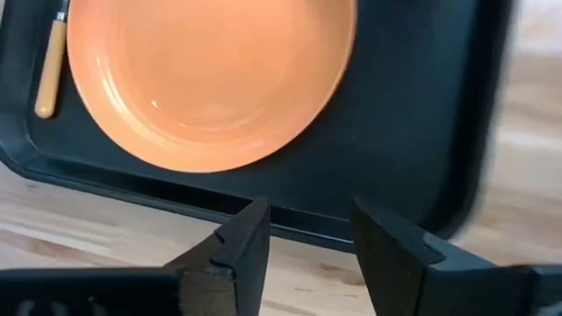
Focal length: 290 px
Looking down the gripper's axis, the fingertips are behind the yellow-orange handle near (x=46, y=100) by 7.5 in.
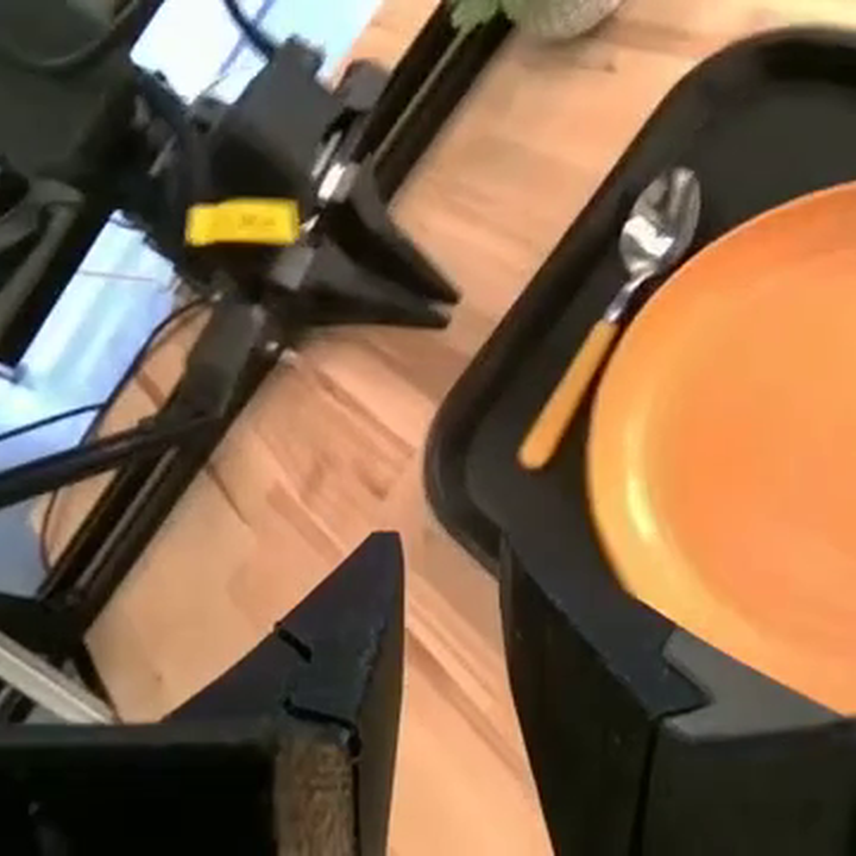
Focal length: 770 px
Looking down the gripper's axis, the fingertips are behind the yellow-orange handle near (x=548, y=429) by 13.2 in.
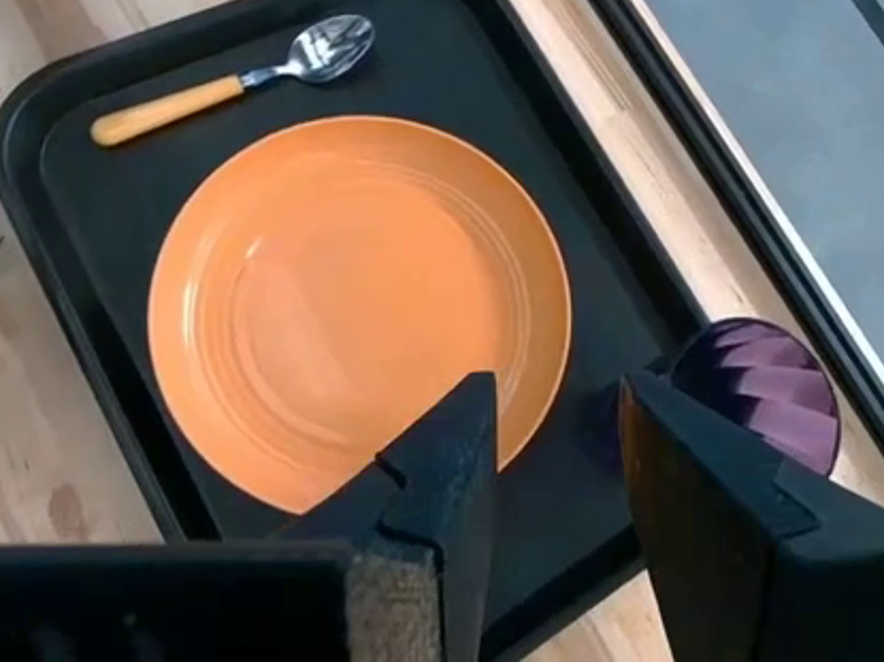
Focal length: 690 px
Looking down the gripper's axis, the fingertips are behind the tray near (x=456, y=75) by 17.1 in.
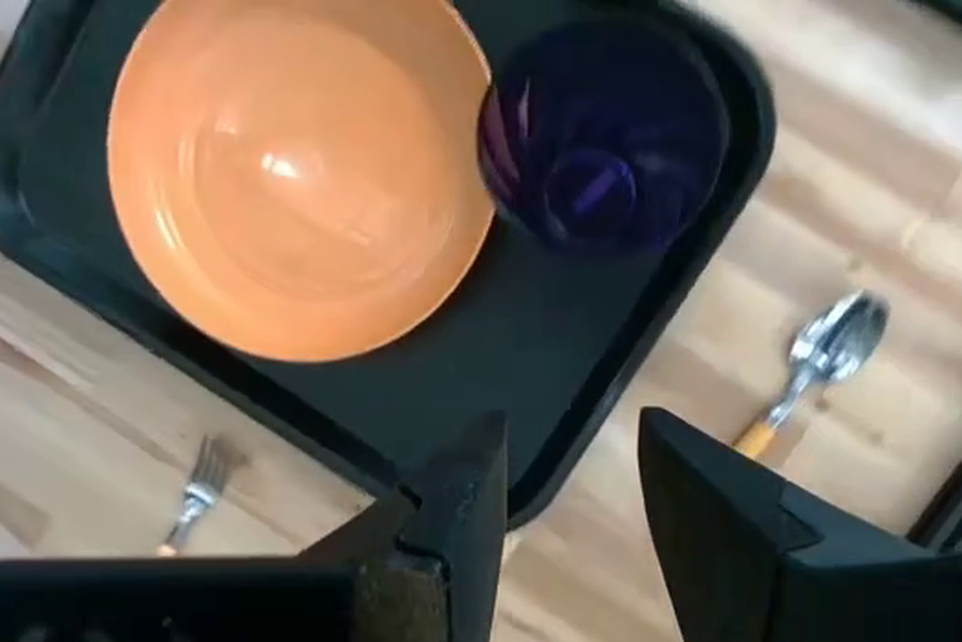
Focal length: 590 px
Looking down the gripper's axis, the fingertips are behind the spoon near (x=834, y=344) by 9.7 in.
